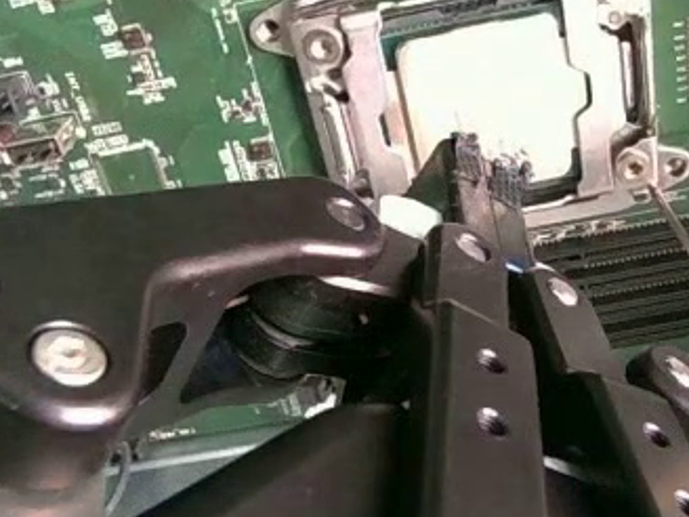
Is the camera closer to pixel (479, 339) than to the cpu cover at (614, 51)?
Yes
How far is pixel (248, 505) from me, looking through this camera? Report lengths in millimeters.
73 mm
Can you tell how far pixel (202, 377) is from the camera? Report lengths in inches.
4.3 in
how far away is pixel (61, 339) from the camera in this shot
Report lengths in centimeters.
7.6 cm
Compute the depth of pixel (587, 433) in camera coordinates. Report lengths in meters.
0.098 m
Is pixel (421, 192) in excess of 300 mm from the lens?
No
